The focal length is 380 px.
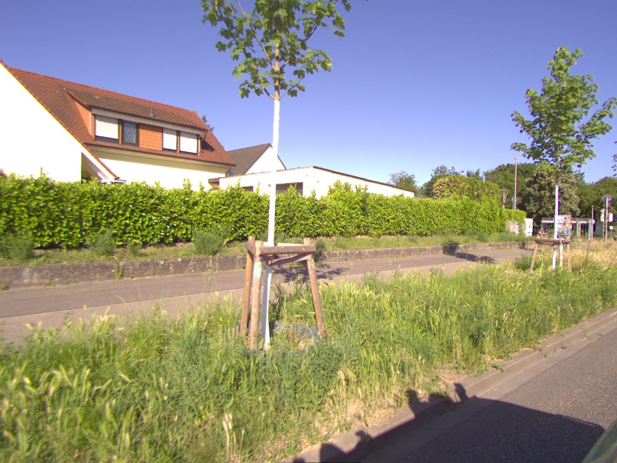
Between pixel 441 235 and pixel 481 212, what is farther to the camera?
pixel 481 212

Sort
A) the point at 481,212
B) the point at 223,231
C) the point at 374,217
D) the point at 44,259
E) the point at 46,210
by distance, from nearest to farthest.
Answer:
the point at 44,259 → the point at 46,210 → the point at 223,231 → the point at 374,217 → the point at 481,212

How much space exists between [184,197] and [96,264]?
2857mm

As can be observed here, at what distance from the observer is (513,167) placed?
68685 millimetres

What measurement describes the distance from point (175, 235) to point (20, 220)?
3.15 meters

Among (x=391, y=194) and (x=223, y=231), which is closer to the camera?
(x=223, y=231)

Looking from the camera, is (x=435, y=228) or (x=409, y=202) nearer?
(x=409, y=202)

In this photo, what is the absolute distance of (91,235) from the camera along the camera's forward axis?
820cm

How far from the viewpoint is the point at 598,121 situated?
8.83 meters

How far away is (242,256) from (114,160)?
11.4m

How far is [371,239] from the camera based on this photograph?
1391 cm

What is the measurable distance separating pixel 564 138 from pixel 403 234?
29.4ft

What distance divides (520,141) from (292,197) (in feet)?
22.0

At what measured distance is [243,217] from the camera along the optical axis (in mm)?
10966

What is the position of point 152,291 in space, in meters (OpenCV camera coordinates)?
(-2.58, 0.95, 6.44)

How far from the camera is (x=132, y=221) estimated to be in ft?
29.0

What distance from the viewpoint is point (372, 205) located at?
50.1ft

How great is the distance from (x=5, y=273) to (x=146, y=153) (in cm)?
1284

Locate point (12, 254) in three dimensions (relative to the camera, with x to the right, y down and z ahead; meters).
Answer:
(-5.29, 0.40, 7.04)

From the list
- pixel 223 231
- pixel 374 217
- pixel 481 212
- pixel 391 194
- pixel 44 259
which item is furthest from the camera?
pixel 481 212

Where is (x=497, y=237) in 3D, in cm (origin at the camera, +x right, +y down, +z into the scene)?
(1097, 32, 2177)

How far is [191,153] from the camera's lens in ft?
65.7

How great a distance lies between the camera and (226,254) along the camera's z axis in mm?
9214
